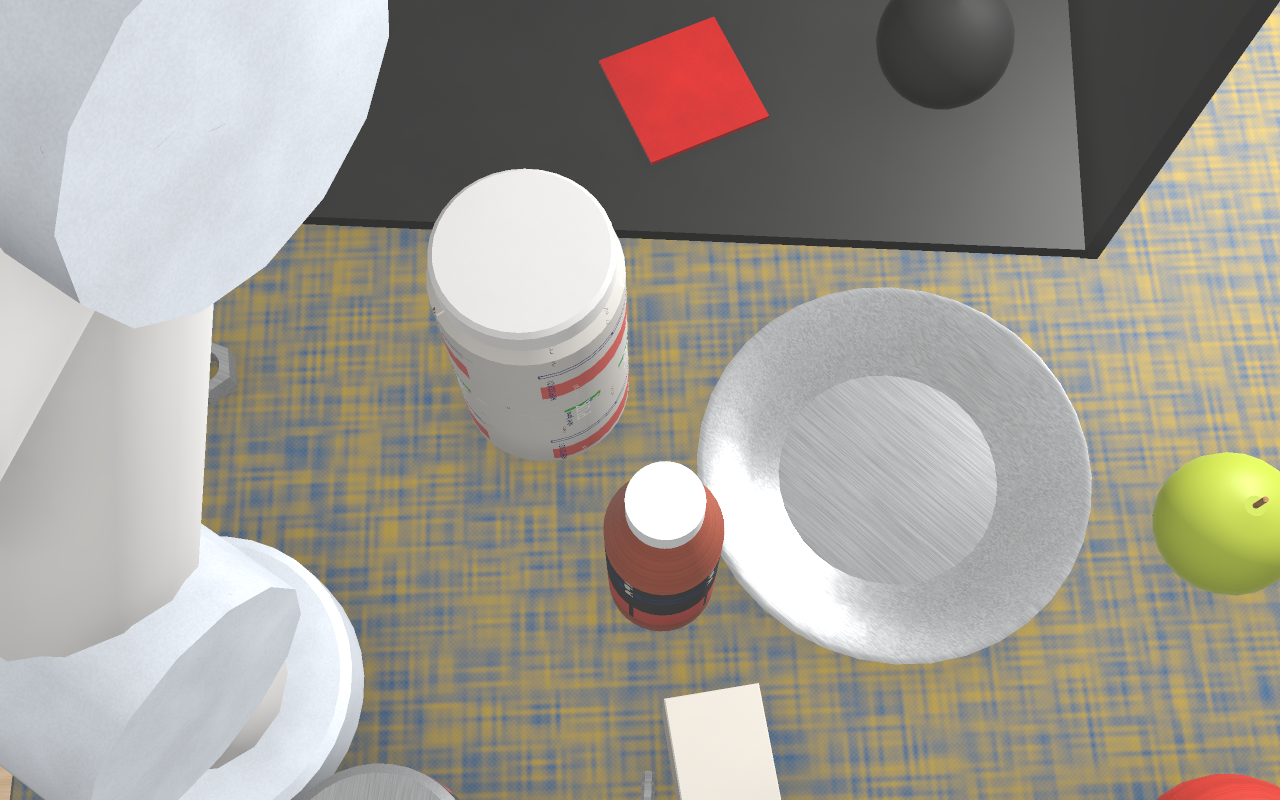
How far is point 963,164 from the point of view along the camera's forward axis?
2.261 feet

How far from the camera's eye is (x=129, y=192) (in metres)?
0.260

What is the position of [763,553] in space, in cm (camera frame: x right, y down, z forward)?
(5.6, 6.9, 61.6)

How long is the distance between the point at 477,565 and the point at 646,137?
0.231 metres

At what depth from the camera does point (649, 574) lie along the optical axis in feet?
1.727

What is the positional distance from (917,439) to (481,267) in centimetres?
23.9

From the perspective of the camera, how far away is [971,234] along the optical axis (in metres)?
0.676

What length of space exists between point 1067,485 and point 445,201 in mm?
328

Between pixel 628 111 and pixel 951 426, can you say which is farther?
pixel 628 111

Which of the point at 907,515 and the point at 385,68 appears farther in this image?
the point at 385,68

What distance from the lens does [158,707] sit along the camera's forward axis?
41.1 cm

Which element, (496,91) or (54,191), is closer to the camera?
(54,191)

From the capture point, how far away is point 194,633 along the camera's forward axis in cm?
41.0

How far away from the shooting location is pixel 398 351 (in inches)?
26.16

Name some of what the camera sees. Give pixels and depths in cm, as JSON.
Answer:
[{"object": "ball", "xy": [944, 49], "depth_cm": 64.5}, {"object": "bottle", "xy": [663, 546], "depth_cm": 50.6}]

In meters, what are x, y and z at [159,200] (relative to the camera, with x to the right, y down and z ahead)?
(-0.095, -0.039, 0.270)

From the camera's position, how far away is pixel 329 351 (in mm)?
665

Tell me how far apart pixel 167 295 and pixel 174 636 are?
0.154 meters
